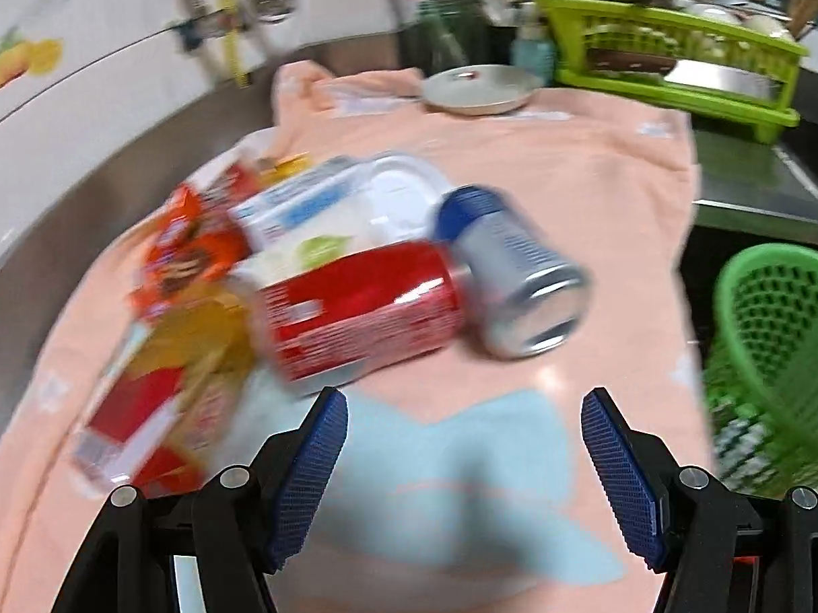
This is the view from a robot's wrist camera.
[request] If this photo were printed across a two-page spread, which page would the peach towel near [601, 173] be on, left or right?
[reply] Right
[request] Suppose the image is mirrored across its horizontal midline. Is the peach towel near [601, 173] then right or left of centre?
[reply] Right
